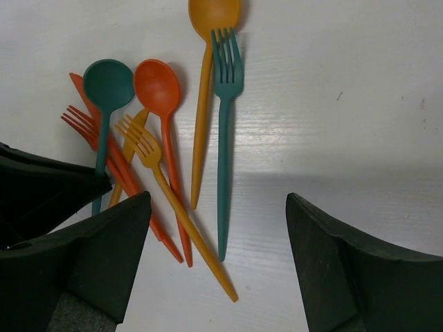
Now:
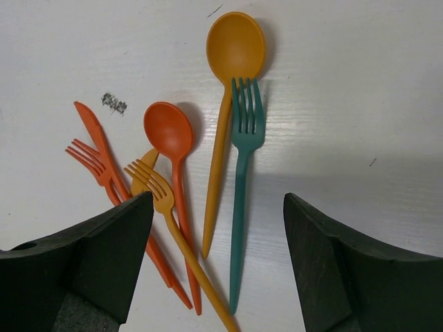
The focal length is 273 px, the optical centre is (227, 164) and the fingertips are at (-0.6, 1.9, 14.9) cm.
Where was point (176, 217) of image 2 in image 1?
[164, 172]
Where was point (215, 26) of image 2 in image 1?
out of view
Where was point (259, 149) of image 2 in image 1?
[239, 97]
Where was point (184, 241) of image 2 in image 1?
[174, 195]
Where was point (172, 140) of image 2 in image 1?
[160, 97]
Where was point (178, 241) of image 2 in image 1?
[168, 196]
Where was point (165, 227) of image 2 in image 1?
[154, 183]
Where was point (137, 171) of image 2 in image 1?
[129, 131]
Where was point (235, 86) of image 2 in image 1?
[215, 40]
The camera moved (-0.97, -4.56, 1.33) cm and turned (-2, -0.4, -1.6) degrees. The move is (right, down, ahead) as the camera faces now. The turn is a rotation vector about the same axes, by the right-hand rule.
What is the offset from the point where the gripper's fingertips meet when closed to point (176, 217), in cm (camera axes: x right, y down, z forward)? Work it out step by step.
In image 1: (164, 172)
Lens distortion: small
Without the rotation = (164, 172) rotated by (2, 0.4, 1.6) degrees = (166, 161)
Shift in y = 161 - 217 = -56 px
Pixels from centre = 161 - 164 = -3 px
Depth = (focal length * move down - pixels from centre * move ahead) / shift = (273 * (-4.56) - (-3) * 1.33) / (-56) = (-1244.88 - (-3.99)) / (-56) = -1240.89 / (-56) = 22.2 cm
Right of the camera = (x - centre x) * depth / focal length = (176 - 227) * 22.2 / 273 = -4.1 cm
Down from the camera = (y - centre y) * depth / focal length = (217 - 164) * 22.2 / 273 = 4.3 cm
From the fingertips = (right, down, depth) - fingertips = (-4.1, 4.3, 22.2) - (-0.6, 1.9, 14.9) = (-3.5, 2.4, 7.3) cm
Is that point where the fingertips would close? no
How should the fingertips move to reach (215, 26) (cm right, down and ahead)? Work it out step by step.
In image 1: out of view, so can't triangulate
Estimated depth: about 17.0 cm
Right of the camera = (x - centre x) * depth / focal length = (215 - 227) * 17.0 / 273 = -0.7 cm
Down from the camera = (y - centre y) * depth / focal length = (26 - 164) * 17.0 / 273 = -8.6 cm
From the fingertips = (right, down, depth) - fingertips = (-0.7, -8.6, 17.0) - (-0.6, 1.9, 14.9) = (-0.1, -10.5, 2.1) cm
Is that point where the fingertips would close? no
